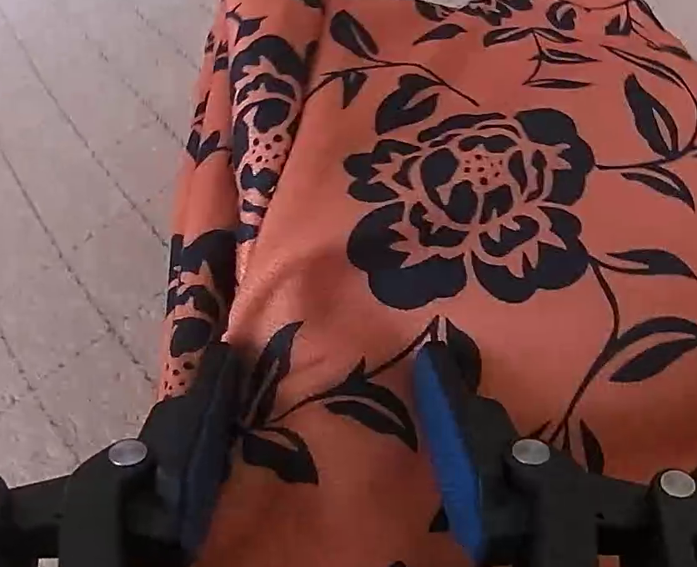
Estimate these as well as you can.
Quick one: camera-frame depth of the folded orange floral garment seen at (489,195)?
13.5 centimeters.
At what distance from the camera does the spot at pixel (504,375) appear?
11.3 centimeters.
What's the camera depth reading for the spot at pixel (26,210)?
17.0 centimeters.
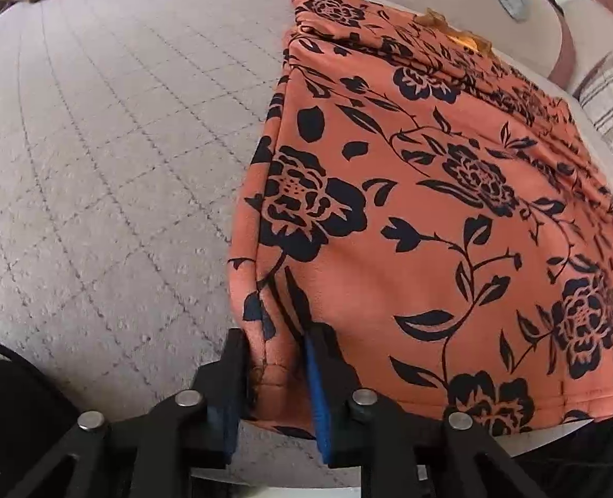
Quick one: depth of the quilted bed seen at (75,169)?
15.1 centimeters.
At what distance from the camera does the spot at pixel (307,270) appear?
14.5 centimeters.
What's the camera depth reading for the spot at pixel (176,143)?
17.4 centimeters.
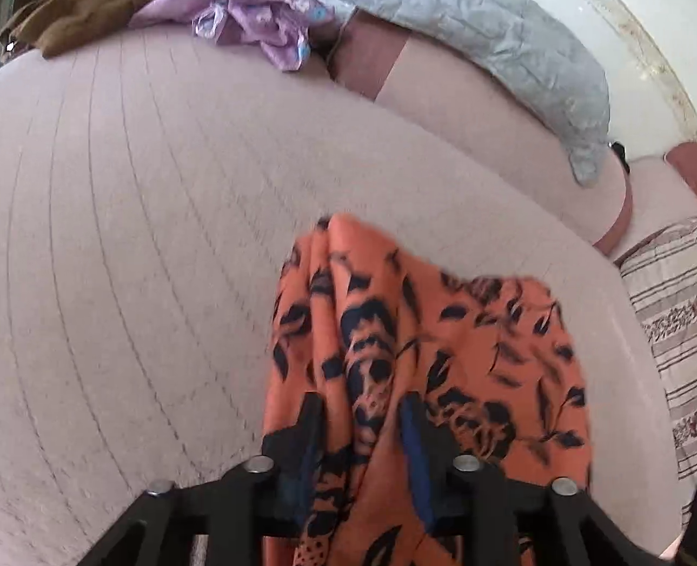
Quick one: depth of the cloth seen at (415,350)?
14.8 centimeters.
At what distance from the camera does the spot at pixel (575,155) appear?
50.1 centimeters.
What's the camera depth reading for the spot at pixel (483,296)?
21.0 centimeters.
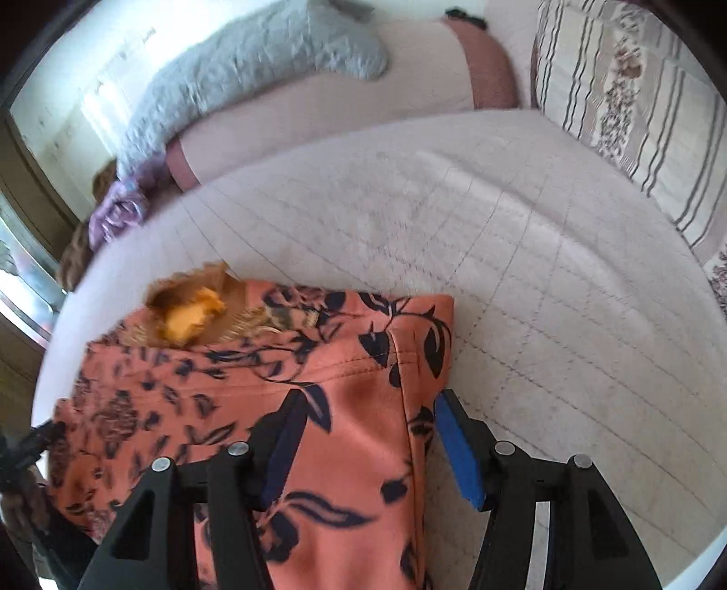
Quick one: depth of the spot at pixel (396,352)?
14.8 centimeters.
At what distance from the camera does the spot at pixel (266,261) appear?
26.4 centimeters.
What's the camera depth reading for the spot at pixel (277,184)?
35.4 centimeters.
